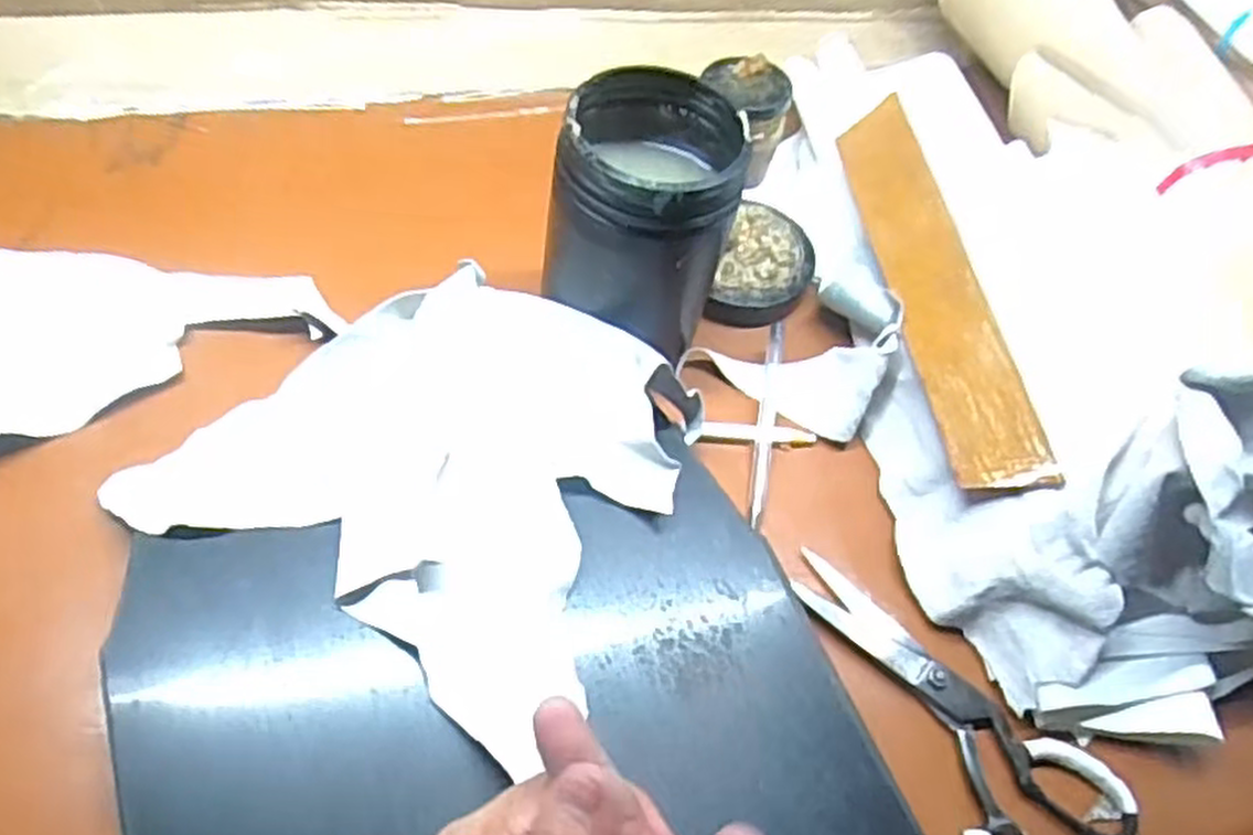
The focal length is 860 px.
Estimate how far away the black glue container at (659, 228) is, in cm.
45.8
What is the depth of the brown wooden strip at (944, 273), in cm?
46.8
